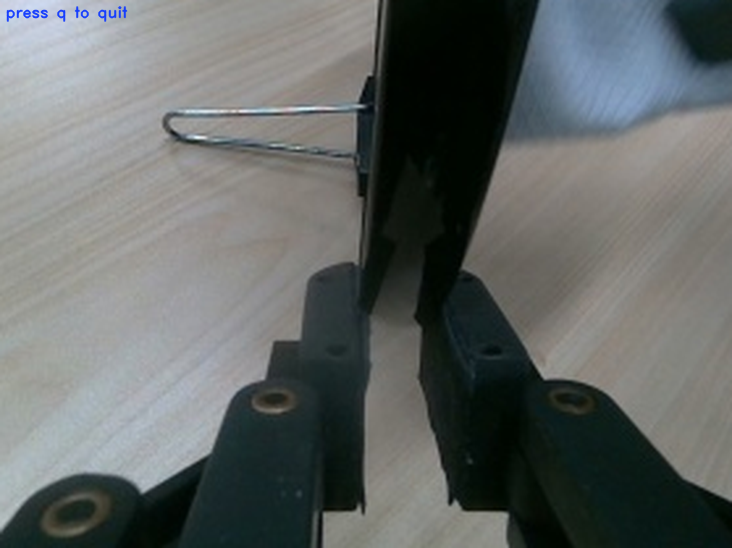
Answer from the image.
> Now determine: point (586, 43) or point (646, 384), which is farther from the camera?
Point (646, 384).
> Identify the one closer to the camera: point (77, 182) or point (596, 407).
Point (596, 407).
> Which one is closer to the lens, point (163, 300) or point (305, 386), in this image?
Point (305, 386).
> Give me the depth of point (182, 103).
21.2 centimetres.
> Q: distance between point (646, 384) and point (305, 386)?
16.6 centimetres.
